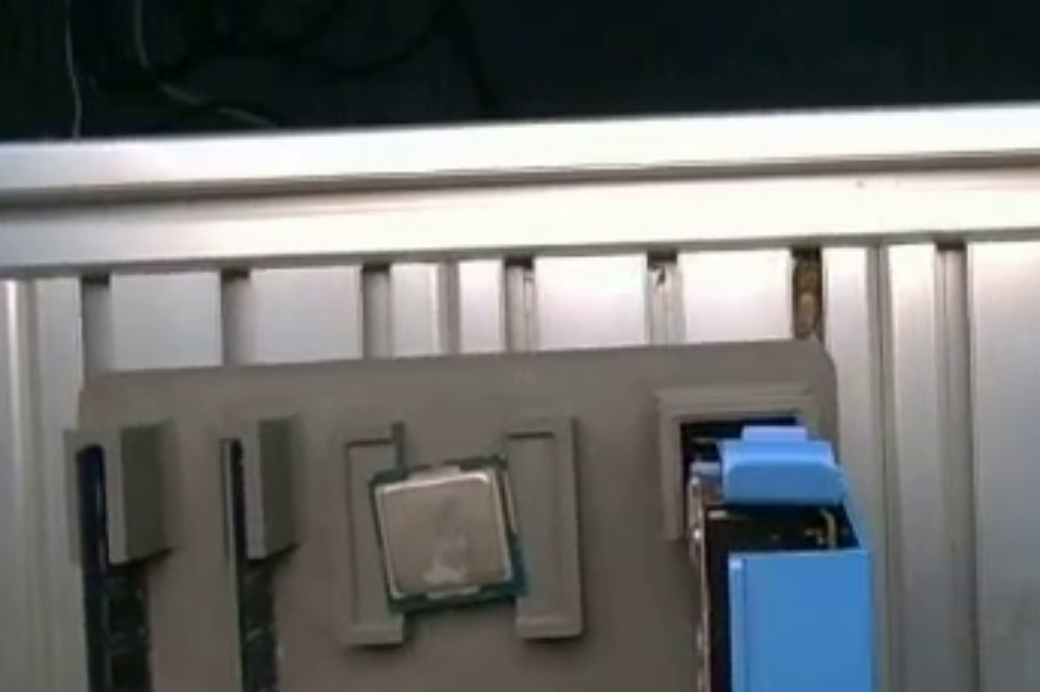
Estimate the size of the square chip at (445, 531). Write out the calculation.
Physical size ~ 3.7 cm
Edges: (436, 465), (456, 603)
Apparent size = sqrt((456 - 436)**2 + (603 - 465)**2) = 139 px
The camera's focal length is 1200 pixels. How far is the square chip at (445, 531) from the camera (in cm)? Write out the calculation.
Depth = focal length * physical size / apparent size = 1200 * 3.7 / 139 = 31.9 cm
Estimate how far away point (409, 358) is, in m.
0.325
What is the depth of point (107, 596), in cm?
30.4
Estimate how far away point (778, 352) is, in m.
0.324
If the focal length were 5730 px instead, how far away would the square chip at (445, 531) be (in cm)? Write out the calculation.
Depth = focal length * physical size / apparent size = 5730 * 3.7 / 139 = 152.5 cm
